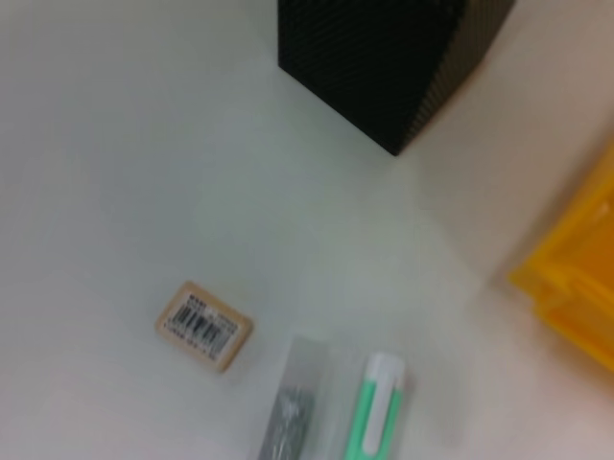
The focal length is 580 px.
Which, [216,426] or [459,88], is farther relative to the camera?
[459,88]

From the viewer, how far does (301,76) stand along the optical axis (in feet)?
0.880

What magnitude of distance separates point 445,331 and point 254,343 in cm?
7.9

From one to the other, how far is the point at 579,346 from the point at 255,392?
0.129 meters

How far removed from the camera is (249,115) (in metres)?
0.268

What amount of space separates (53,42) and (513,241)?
22.9 cm

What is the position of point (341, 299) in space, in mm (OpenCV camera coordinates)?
(12, 29, 244)

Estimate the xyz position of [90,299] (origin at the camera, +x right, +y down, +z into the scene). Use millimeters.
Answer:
(-91, 28, 238)

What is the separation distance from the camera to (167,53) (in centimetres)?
27.7

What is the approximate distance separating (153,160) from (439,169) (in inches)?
5.07

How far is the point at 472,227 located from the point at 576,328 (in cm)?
5.8

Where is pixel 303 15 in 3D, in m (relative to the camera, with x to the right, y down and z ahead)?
(-0.004, -0.088, 0.237)

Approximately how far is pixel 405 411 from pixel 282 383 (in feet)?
0.165

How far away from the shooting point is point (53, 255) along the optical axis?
0.797 feet

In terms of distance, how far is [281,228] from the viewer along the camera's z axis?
252mm

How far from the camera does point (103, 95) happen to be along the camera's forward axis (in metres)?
0.267

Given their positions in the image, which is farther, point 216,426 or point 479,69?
point 479,69

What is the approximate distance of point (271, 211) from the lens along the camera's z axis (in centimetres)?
25.4

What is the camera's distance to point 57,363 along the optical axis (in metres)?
0.230

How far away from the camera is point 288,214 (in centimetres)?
25.4

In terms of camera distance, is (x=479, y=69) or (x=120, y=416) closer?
(x=120, y=416)
